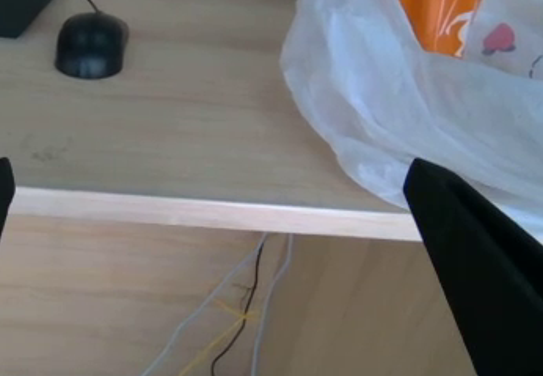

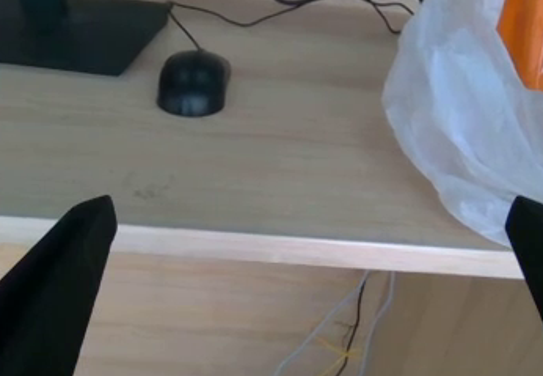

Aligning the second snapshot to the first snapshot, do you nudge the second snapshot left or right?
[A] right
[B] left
B

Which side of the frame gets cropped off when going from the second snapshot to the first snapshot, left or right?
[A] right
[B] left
B

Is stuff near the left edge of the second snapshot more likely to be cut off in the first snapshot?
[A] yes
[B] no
A

